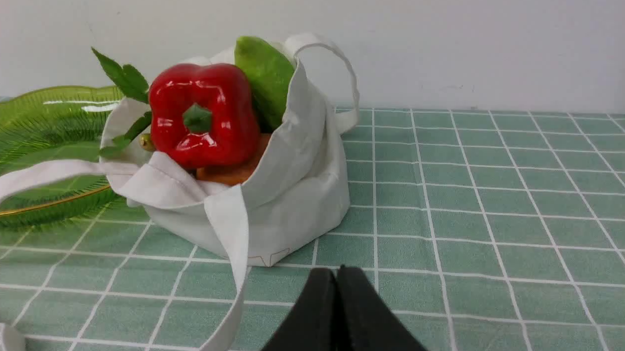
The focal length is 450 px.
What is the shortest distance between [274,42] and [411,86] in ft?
0.79

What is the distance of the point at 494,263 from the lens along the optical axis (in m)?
0.37

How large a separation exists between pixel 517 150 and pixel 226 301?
1.234 feet

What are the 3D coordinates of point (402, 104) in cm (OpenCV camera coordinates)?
(12.0, -9.5, 60.4)

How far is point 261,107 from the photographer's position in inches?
15.39

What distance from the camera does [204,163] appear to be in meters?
0.33

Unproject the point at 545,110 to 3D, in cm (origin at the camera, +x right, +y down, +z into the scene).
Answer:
(31.2, -8.6, 60.7)

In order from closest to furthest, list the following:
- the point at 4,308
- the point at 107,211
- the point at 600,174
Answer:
the point at 4,308, the point at 107,211, the point at 600,174

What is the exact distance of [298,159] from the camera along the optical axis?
13.63 inches

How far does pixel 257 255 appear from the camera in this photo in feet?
1.10

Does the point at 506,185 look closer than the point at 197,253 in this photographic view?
No

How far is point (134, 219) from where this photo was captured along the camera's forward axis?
1.275ft

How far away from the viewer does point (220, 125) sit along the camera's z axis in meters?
0.32

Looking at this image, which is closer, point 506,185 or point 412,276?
point 412,276

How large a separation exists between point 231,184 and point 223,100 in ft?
0.21

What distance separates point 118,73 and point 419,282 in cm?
28.7

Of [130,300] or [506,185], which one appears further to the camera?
[506,185]

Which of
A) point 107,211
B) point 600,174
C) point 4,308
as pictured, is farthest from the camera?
point 600,174

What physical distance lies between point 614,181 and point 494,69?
0.19 meters

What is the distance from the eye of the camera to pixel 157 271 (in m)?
0.34

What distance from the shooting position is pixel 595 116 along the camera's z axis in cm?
60.2

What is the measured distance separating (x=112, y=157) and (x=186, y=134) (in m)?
0.08

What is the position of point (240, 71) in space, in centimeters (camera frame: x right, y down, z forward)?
(-5.4, -7.9, 34.3)
